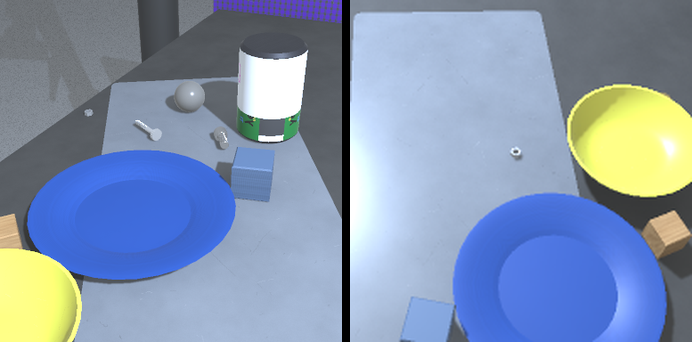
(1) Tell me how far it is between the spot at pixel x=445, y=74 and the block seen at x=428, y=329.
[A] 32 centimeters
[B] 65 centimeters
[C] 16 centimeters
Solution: A
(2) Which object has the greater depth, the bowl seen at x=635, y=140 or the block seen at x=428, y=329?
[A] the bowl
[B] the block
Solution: A
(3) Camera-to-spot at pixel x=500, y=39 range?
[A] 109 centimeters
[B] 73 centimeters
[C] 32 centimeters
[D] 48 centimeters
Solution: B
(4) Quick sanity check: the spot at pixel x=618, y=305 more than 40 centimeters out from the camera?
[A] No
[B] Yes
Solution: B
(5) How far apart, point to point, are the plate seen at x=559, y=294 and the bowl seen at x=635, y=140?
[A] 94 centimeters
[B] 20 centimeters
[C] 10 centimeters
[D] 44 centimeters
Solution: B
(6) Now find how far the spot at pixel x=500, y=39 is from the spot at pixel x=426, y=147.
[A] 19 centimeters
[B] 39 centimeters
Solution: A
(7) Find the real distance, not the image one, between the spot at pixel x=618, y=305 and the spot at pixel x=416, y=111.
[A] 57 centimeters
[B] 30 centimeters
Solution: B
